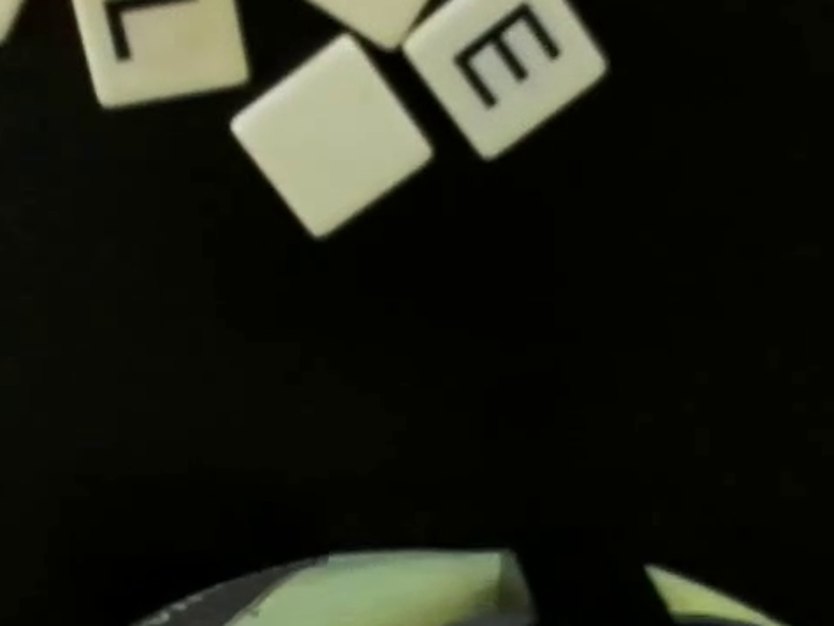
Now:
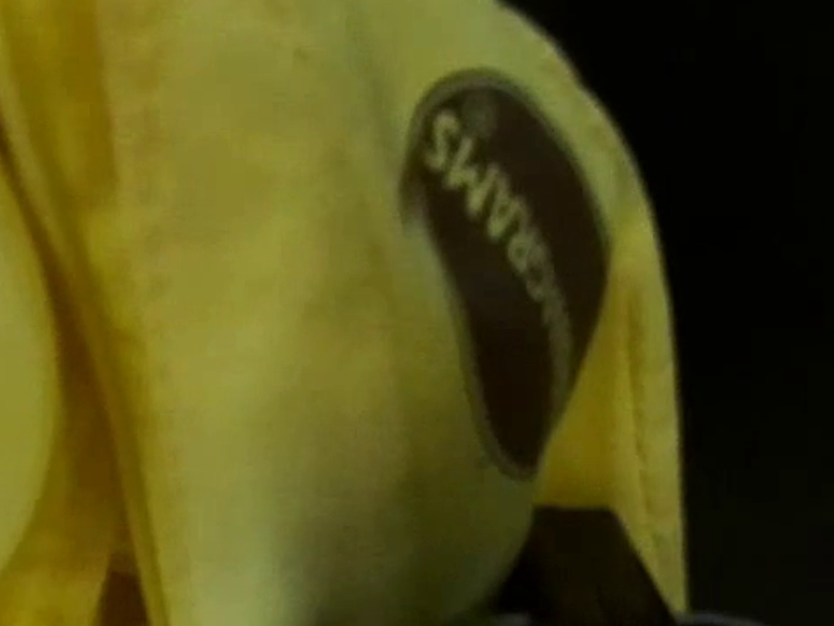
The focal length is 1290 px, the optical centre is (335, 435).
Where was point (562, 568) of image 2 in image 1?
on the gripper
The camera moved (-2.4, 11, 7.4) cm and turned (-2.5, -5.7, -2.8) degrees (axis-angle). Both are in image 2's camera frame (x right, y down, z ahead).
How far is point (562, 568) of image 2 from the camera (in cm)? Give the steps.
Same point in image 1: it moves with the camera, so can't triangulate
Depth by eye ≈ 14.8 cm
